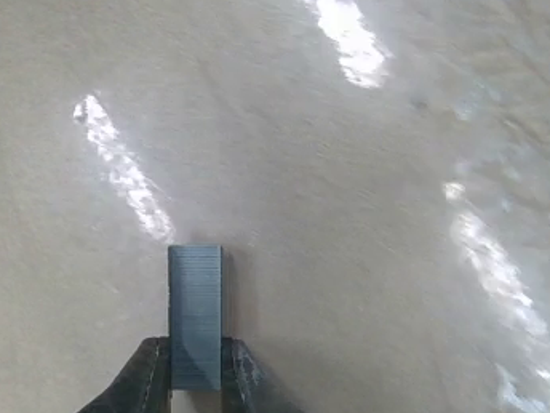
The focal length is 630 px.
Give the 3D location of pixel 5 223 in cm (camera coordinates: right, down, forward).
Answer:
(-7.3, 0.4, 16.5)

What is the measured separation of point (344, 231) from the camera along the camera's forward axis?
0.15 metres

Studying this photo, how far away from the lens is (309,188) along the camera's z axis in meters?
0.15

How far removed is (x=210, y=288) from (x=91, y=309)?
37 mm

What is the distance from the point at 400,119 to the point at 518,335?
0.06 m

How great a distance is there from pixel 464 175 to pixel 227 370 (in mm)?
70

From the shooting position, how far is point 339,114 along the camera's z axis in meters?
0.15

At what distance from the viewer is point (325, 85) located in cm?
15.3

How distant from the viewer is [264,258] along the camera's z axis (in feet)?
0.51

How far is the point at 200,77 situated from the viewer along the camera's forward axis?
15.8cm

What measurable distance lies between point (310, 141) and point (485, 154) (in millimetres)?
39

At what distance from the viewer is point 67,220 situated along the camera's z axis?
0.16 meters

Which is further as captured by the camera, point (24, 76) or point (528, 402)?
point (24, 76)

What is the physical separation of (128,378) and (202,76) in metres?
0.08

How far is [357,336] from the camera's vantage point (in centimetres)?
15.0

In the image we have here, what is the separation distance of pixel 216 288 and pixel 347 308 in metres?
0.03

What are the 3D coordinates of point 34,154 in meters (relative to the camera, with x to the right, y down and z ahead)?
(-0.064, -0.014, 0.164)

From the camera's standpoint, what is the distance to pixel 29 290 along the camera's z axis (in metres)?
0.16

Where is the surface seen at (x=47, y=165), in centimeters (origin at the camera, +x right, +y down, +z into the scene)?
(-6.0, -1.1, 16.3)
